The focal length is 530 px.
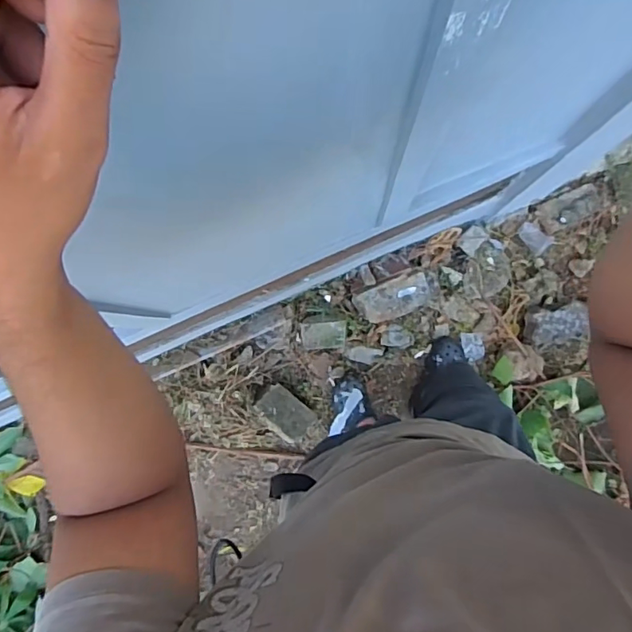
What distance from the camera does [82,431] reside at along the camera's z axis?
1.007 ft

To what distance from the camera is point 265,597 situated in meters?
0.309

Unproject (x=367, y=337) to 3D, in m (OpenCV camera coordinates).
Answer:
(0.147, 0.063, 1.514)

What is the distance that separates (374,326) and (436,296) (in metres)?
0.199

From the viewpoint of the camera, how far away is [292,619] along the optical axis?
28.1cm

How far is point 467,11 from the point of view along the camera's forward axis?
349mm

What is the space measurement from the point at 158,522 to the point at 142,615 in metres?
0.064

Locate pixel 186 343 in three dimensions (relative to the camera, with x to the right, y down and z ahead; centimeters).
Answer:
(-36.2, 7.9, 148.2)

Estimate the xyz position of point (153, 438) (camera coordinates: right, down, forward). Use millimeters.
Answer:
(-112, 85, 362)

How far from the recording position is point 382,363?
1.561 m

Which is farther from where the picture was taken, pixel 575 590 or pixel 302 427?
pixel 302 427

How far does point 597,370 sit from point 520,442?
0.410 meters

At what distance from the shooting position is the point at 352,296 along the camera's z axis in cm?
147.3

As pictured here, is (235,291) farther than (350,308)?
No

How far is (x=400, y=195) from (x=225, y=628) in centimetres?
65.0

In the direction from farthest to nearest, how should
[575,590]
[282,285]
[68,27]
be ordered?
[282,285] > [575,590] > [68,27]

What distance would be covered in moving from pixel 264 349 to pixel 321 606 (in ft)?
4.011

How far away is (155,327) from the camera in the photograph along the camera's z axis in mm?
991

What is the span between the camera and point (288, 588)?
1.020 feet

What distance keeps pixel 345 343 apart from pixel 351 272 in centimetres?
20.4

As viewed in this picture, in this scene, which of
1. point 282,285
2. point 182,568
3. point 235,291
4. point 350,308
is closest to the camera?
point 182,568

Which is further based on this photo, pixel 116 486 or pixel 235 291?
pixel 235 291

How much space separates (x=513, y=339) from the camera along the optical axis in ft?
4.978
